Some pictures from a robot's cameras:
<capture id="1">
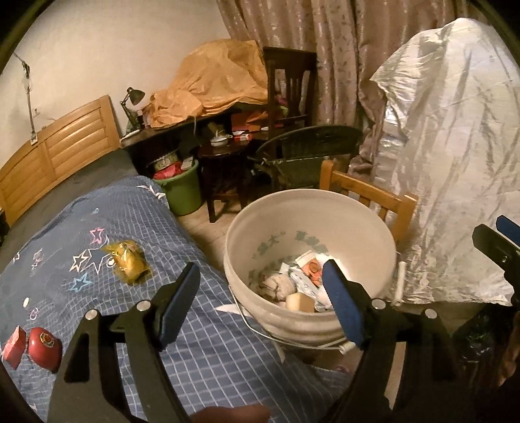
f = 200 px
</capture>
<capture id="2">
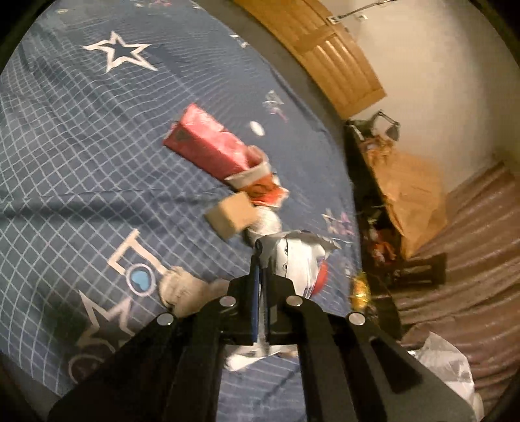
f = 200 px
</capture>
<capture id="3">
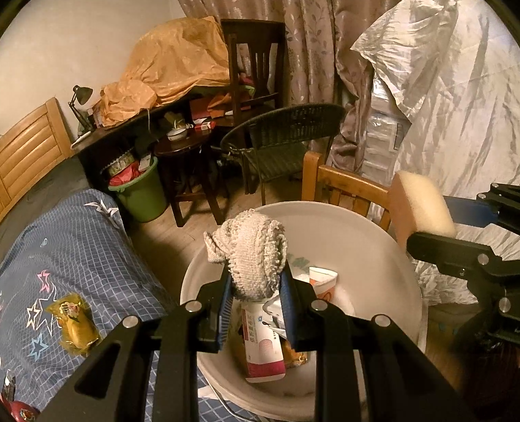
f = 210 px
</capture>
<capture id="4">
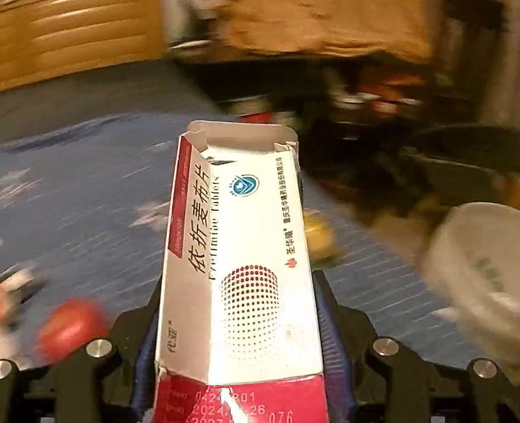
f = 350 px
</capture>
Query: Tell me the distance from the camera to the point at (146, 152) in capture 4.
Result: roughly 65.1 centimetres
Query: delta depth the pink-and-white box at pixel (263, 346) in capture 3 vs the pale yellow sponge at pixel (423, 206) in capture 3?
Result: roughly 17.3 centimetres
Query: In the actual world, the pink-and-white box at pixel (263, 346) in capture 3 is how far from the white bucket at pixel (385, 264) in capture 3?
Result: roughly 20.7 centimetres
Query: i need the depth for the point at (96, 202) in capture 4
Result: roughly 50.6 centimetres
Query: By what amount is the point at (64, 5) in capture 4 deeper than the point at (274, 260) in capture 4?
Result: roughly 120.2 centimetres
